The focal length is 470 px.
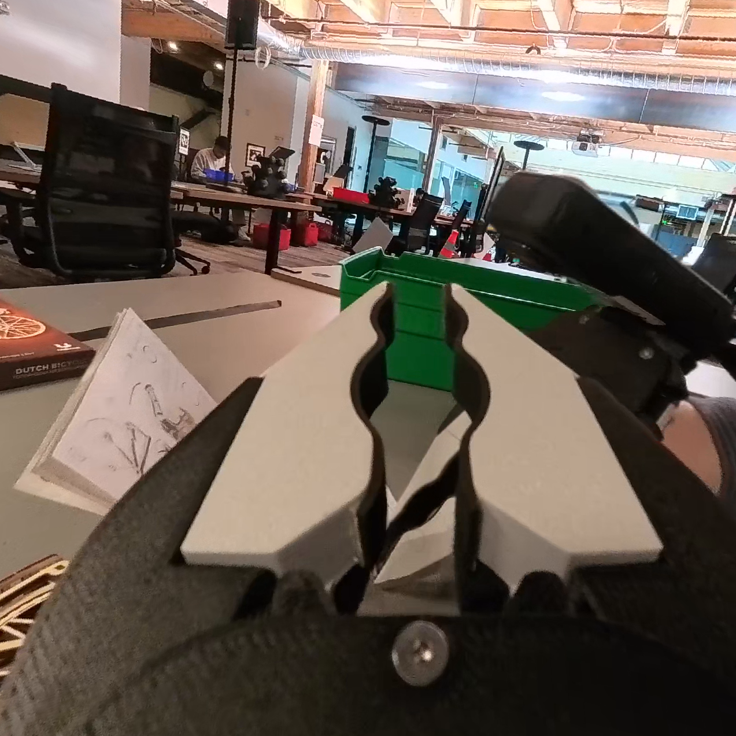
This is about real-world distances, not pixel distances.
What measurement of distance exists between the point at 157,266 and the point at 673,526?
2.369m

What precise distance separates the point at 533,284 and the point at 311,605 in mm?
572

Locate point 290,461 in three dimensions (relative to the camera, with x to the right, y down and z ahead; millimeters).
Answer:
(-12, 15, 81)

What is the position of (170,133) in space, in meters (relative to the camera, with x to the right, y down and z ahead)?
(-0.781, -0.969, 1.953)

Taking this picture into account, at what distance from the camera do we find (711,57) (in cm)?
424.9

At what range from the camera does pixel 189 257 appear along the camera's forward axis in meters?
3.829

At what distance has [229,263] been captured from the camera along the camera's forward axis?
14.781 ft

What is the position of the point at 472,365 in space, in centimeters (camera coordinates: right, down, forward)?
(2.4, -0.1, 9.9)

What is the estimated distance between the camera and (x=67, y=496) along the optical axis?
17.3cm

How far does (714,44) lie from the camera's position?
13.822 ft

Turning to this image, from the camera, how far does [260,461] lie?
8.1cm

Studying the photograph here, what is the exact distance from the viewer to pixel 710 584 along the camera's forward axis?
0.188ft

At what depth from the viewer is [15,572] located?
0.206m

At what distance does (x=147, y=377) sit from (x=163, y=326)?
10.07 inches

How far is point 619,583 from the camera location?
0.059m
